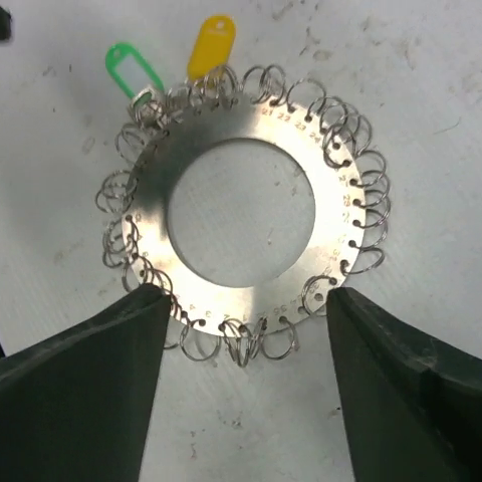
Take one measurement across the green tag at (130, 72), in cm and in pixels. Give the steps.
Physical size ≈ 2.3 cm
Opposite edges: (117, 83), (146, 61)
Apparent size = √((146 − 117)² + (83 − 61)²) = 36 px
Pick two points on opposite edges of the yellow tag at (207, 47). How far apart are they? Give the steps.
Physical size ≈ 2.3 cm
Opposite edges: (195, 43), (229, 55)
Apparent size = √((229 − 195)² + (55 − 43)²) = 36 px
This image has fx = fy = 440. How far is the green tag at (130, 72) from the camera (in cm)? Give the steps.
Depth = focal length × physical size ÷ apparent size = 440 × 2.3 ÷ 36 = 28.1 cm
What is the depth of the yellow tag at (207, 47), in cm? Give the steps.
Depth = focal length × physical size ÷ apparent size = 440 × 2.3 ÷ 36 = 28.1 cm
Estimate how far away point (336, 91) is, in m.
0.254
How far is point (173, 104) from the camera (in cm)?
26.7
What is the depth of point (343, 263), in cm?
23.8
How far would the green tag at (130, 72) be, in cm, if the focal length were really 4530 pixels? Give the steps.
Depth = focal length × physical size ÷ apparent size = 4530 × 2.3 ÷ 36 = 289.4 cm
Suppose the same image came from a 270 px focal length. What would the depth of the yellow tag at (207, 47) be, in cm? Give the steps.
Depth = focal length × physical size ÷ apparent size = 270 × 2.3 ÷ 36 = 17.2 cm
